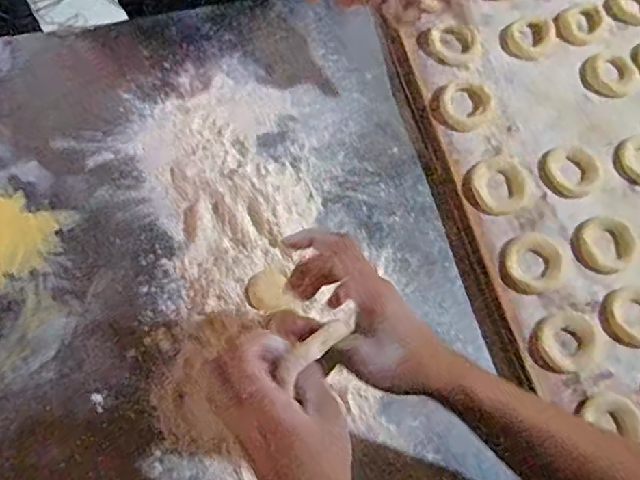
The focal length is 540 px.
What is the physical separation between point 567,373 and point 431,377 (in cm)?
21.0

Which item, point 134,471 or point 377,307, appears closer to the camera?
point 377,307

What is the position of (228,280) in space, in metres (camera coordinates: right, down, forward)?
(-0.091, 0.040, 0.531)

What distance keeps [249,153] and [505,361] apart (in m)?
0.349

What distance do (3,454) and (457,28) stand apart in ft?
2.128

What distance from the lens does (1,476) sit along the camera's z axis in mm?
463

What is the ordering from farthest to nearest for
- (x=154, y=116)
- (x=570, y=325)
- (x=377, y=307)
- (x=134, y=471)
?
1. (x=154, y=116)
2. (x=570, y=325)
3. (x=134, y=471)
4. (x=377, y=307)

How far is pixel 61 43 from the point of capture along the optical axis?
62.5cm

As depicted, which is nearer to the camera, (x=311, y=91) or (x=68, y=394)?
(x=68, y=394)

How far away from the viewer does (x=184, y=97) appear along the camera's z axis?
2.025ft

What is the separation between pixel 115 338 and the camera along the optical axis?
52.6cm

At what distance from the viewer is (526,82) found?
635 mm

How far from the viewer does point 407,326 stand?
39.4 cm

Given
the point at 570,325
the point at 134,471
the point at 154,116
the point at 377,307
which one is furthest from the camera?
the point at 154,116

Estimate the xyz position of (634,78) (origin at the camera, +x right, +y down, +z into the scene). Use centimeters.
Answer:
(37.4, -19.1, 64.5)

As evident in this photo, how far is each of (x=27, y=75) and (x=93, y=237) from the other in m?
0.213

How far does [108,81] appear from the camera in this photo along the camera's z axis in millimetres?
613

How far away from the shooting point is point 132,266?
550mm

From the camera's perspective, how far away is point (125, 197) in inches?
22.63

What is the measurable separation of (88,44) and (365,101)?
329 millimetres

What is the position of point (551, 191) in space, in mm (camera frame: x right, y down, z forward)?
(252, -53, 591)

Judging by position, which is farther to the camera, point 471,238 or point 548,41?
point 548,41

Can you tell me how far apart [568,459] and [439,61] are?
449 millimetres
